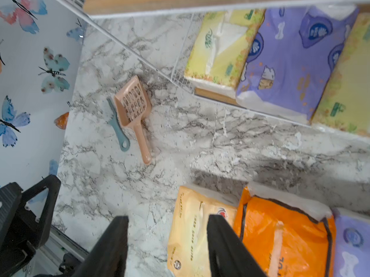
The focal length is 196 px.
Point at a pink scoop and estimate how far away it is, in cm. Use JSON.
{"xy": [134, 108], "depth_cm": 46.7}
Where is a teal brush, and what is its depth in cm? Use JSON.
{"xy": [115, 125], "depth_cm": 49.4}
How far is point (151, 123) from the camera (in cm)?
43.3
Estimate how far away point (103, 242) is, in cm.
7.4
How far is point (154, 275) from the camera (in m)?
0.36
